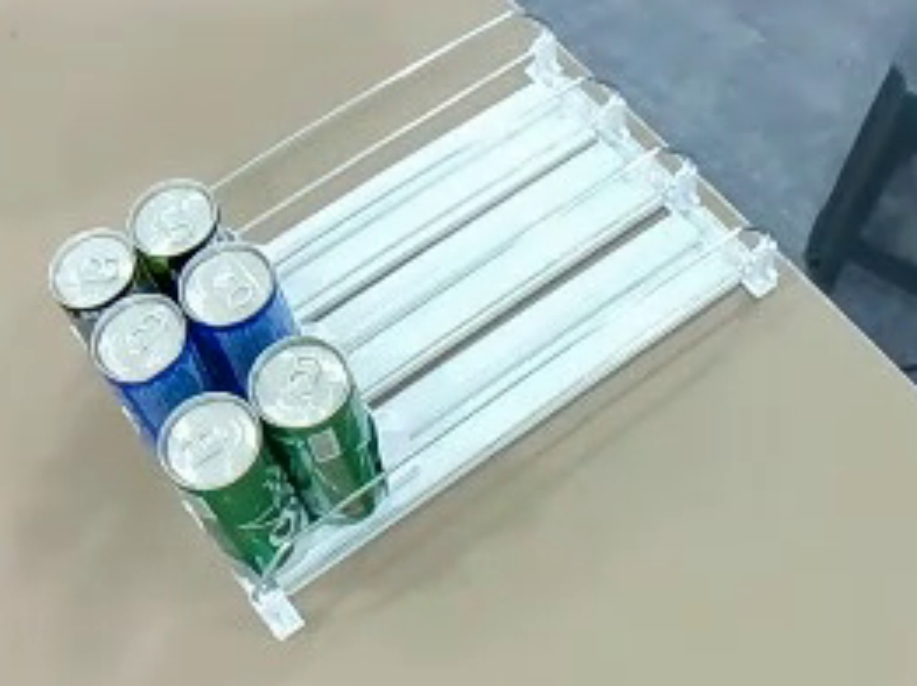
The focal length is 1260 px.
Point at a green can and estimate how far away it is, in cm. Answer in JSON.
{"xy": [320, 421], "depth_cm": 59.7}
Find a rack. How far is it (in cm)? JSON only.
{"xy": [530, 243], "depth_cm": 80.5}
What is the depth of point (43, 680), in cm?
66.7
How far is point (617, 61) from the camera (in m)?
2.033
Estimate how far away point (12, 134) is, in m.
0.854
